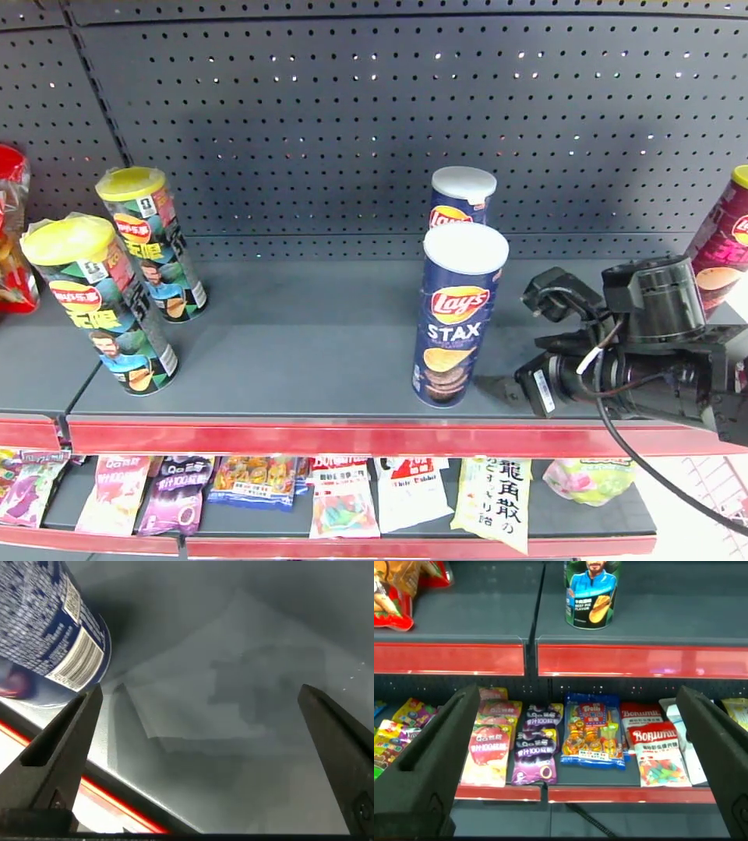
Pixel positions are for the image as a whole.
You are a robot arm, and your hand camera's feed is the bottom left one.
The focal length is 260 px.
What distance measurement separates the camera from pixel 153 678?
5.87 inches

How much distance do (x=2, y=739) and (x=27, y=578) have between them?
11.0cm

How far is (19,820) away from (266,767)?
120 millimetres

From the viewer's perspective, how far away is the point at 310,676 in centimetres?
15.5

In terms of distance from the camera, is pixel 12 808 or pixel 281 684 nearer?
pixel 12 808

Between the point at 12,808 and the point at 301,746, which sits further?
the point at 301,746

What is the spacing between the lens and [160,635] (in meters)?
0.154

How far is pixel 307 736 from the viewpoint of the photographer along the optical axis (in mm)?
149

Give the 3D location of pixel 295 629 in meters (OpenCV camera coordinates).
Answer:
(0.067, -0.044, 0.159)

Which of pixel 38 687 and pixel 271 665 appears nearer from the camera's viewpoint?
pixel 38 687

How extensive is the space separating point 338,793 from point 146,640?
121mm

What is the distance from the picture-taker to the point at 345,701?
0.507 feet

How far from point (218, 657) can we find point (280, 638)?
0.041 metres

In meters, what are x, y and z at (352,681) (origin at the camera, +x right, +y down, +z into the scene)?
(0.100, -0.012, 0.157)

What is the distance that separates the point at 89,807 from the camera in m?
0.144

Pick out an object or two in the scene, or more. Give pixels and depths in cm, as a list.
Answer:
- blue can (17, 624): 7.9 cm

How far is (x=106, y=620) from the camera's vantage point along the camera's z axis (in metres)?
0.153

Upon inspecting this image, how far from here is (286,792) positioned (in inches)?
5.64
